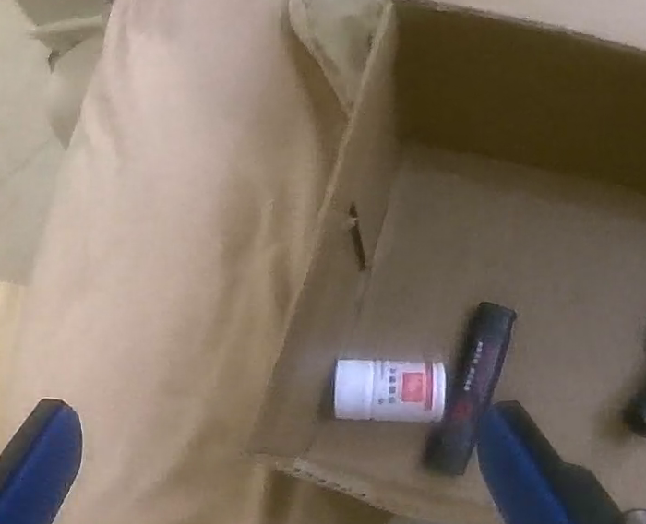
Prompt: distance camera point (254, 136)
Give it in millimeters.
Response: Approximately 314mm.

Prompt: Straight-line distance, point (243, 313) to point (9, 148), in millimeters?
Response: ~884mm

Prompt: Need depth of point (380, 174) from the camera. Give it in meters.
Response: 0.254m or so.

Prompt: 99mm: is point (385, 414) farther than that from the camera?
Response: Yes.

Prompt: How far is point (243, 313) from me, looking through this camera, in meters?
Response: 0.276m.

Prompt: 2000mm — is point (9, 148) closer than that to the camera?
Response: Yes.

